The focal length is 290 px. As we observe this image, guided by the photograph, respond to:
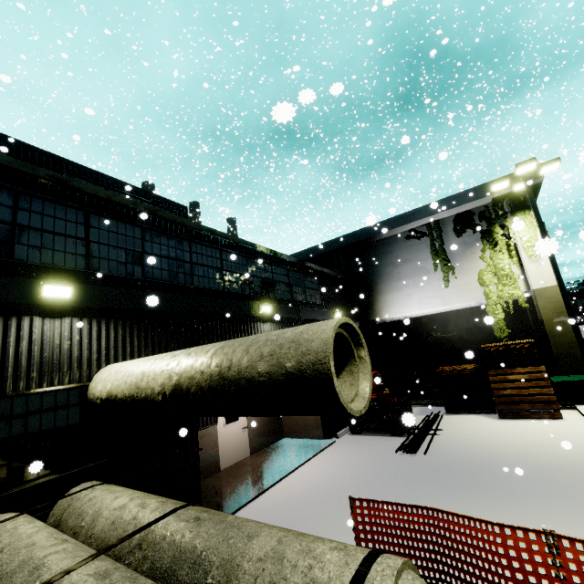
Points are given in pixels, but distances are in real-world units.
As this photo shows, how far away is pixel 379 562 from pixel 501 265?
16391 mm

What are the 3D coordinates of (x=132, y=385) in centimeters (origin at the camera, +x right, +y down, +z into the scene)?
(-261, 154, 479)

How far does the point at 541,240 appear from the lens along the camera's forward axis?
275 cm

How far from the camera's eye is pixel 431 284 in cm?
1681

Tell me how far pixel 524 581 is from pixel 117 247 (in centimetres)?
883

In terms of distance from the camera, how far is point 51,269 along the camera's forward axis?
18.5 feet

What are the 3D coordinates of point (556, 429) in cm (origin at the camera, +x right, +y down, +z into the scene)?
(881, 458, 973)

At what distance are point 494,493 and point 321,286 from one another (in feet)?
33.4

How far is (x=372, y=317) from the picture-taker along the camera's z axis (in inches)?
730

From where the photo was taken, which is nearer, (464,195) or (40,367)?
(40,367)

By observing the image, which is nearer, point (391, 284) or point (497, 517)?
point (497, 517)

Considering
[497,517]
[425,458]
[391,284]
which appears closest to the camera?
[497,517]

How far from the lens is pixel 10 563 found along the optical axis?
308cm

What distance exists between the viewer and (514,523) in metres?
5.39

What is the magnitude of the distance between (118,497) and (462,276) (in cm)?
1709

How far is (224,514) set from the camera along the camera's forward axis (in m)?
3.44

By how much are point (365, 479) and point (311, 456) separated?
8.51 ft

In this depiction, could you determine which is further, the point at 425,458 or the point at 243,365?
the point at 425,458

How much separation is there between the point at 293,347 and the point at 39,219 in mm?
6003

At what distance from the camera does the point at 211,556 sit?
2826 millimetres

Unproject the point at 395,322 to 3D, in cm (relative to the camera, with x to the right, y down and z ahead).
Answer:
(766, 226, 2161)

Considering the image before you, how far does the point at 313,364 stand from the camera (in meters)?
2.94

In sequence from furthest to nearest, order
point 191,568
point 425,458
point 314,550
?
point 425,458 → point 191,568 → point 314,550
